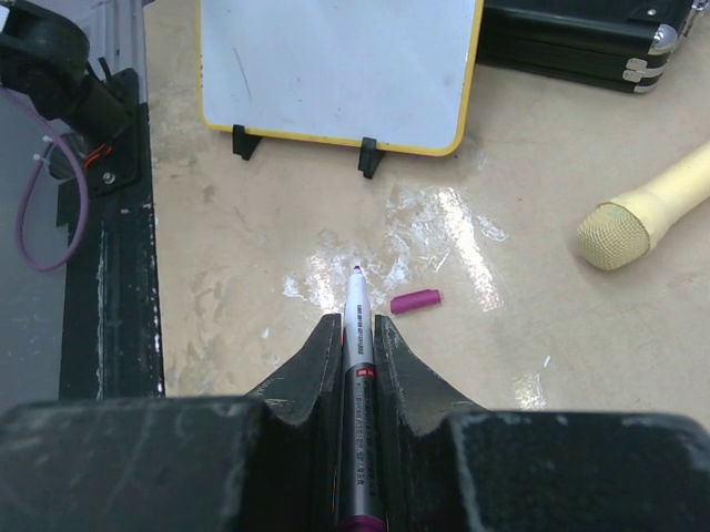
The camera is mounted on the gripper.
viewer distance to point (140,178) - 51 cm
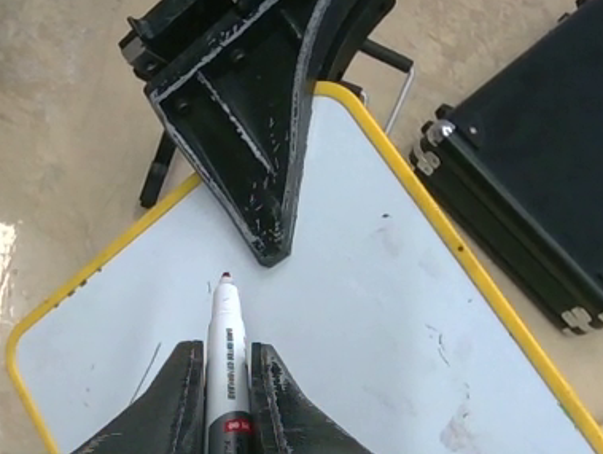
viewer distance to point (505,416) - 22 cm
